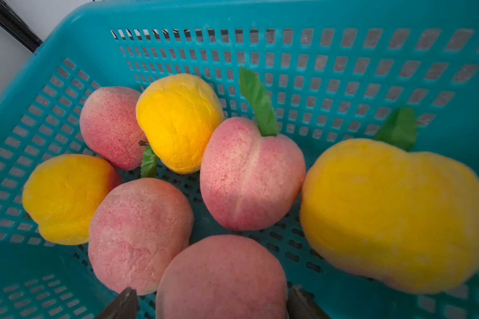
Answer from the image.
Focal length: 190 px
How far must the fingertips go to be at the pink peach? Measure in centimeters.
0.7 centimeters
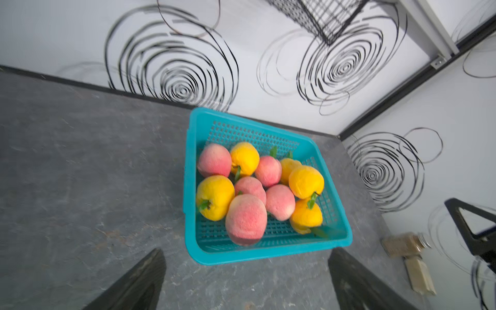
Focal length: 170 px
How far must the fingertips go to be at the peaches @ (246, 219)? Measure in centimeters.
18.9 centimeters
